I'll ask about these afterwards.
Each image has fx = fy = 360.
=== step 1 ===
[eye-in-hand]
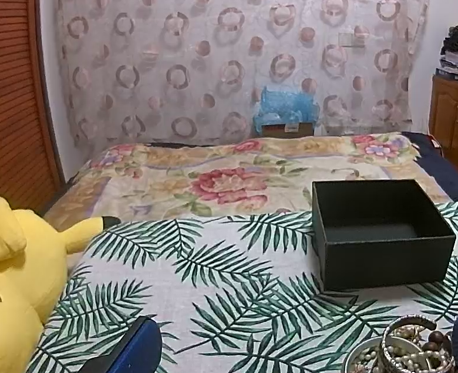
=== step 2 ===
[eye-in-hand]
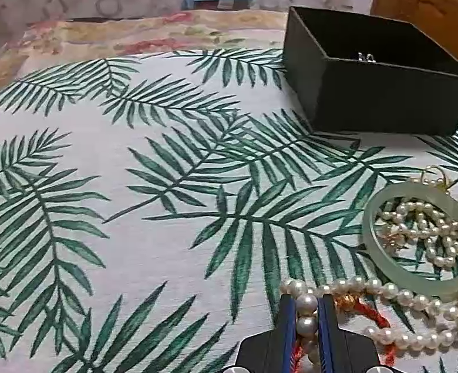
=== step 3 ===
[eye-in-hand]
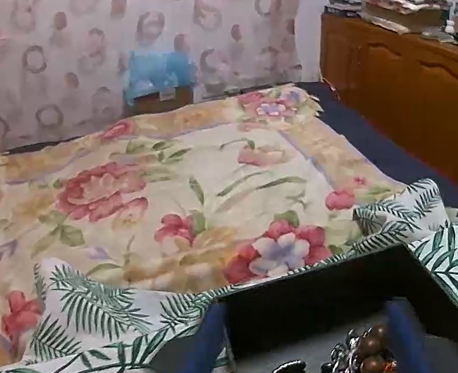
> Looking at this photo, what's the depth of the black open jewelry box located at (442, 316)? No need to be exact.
0.2 m
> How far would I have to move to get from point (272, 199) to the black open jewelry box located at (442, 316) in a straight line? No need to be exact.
0.7 m
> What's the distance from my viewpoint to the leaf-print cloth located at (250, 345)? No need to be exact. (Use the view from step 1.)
0.3 m
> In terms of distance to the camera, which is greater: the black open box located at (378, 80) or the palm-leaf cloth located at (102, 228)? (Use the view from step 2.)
the black open box
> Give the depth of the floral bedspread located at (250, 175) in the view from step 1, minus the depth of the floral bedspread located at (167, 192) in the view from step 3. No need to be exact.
0.4 m
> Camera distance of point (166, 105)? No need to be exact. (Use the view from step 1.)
2.2 m
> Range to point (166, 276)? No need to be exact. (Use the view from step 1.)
0.4 m
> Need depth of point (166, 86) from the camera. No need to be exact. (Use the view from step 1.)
2.1 m
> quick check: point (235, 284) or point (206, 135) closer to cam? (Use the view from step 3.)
point (235, 284)
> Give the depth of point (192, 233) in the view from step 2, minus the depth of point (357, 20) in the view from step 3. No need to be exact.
-1.5 m
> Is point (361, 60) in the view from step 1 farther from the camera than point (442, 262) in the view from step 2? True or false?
true
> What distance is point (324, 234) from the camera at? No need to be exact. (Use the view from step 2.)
0.2 m
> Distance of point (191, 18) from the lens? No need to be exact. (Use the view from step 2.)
1.3 m
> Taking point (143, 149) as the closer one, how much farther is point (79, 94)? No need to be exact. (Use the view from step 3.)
0.7 m
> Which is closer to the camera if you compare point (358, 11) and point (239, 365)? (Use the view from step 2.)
point (239, 365)
